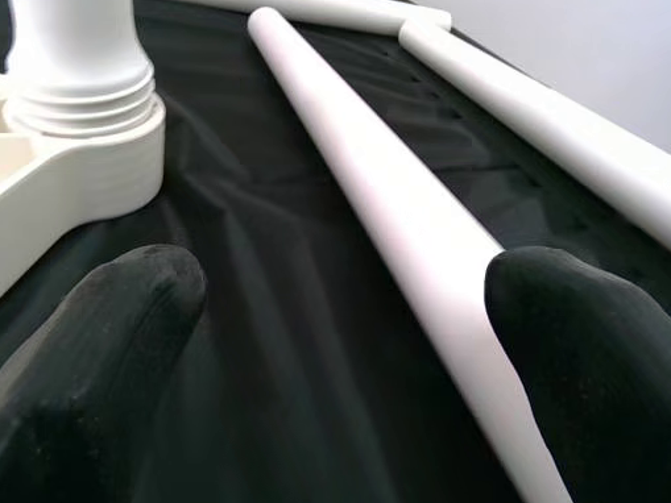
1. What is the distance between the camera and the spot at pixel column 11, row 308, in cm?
16.6
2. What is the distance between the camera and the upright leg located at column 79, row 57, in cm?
17.5
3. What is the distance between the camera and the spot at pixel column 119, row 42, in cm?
18.3
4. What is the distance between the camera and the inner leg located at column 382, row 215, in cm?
19.7
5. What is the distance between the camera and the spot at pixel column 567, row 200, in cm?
30.0
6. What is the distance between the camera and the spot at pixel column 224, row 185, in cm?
24.7
